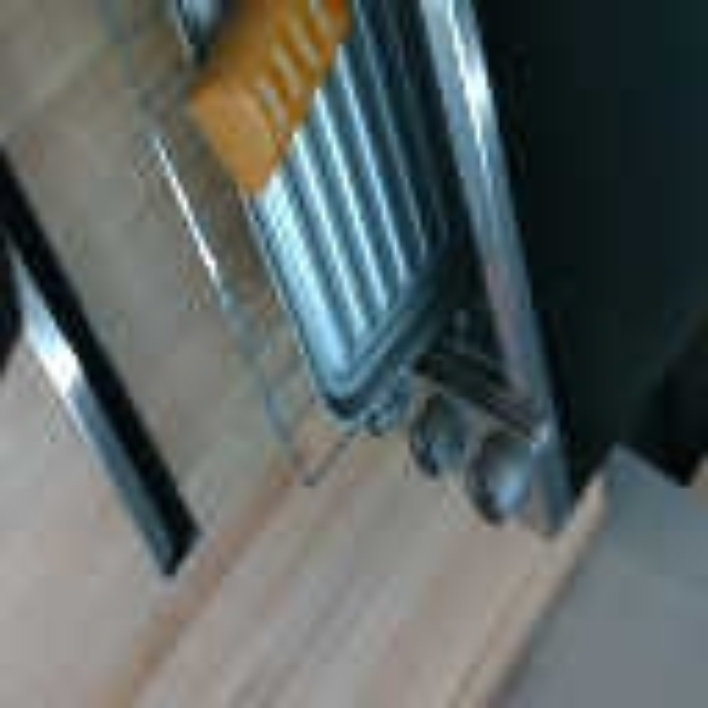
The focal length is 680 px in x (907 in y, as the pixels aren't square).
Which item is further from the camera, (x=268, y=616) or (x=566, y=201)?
(x=268, y=616)

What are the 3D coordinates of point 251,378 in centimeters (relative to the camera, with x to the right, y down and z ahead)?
(-7.8, 1.4, 51.7)

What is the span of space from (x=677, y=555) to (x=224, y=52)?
2.140 feet

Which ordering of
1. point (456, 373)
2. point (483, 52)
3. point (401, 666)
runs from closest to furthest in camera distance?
point (483, 52), point (456, 373), point (401, 666)

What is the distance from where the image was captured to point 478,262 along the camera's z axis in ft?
1.593

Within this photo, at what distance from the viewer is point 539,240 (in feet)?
1.238

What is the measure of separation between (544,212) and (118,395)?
275 millimetres

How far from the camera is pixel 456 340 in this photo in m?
0.471

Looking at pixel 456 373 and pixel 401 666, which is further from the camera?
pixel 401 666

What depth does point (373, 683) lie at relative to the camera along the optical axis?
64.2 centimetres

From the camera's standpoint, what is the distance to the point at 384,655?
2.117 feet

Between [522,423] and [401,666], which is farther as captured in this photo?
[401,666]

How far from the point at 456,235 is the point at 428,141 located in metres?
0.055

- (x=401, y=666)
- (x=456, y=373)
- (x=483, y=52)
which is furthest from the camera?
(x=401, y=666)

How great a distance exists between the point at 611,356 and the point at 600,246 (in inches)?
2.18

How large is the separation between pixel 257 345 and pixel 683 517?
54.5 cm

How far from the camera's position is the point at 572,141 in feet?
1.258

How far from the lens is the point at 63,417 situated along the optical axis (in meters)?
0.438

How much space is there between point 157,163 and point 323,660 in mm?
349

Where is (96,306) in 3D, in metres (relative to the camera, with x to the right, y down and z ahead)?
(-0.165, -0.022, 0.439)

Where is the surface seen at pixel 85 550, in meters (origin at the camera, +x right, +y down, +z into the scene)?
(-0.181, 0.099, 0.462)

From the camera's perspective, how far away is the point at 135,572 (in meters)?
0.487

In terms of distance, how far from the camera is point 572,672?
0.744 m
